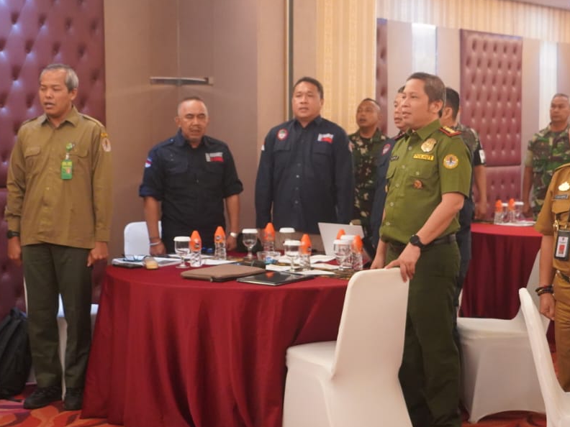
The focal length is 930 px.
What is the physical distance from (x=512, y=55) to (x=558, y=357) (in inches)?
238

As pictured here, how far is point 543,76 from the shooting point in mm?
9273

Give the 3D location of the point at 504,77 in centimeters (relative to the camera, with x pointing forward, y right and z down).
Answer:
(917, 219, -135)

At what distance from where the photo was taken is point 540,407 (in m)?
4.49

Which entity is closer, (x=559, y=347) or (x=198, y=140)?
(x=559, y=347)

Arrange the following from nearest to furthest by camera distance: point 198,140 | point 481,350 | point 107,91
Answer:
point 481,350 < point 198,140 < point 107,91

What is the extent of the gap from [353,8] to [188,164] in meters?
2.52

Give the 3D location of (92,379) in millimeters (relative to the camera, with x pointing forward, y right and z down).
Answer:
(4516, -923, 796)

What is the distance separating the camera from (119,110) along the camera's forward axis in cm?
643

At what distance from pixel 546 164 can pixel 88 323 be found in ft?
12.8

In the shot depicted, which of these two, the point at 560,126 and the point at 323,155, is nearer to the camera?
the point at 323,155

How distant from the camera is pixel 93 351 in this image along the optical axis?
14.8ft

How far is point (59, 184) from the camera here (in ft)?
15.3

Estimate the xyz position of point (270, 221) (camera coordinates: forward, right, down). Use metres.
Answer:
(5.62, -0.08, 0.05)

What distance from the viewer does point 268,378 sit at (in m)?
3.96

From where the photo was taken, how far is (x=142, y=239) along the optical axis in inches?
212

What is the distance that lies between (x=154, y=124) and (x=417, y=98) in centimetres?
311

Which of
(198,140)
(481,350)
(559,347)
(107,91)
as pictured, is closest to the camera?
(559,347)

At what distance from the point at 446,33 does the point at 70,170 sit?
4.97m

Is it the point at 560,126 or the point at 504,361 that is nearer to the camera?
the point at 504,361

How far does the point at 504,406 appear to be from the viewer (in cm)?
445

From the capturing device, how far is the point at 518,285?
5803 mm

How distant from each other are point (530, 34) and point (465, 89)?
1102 millimetres
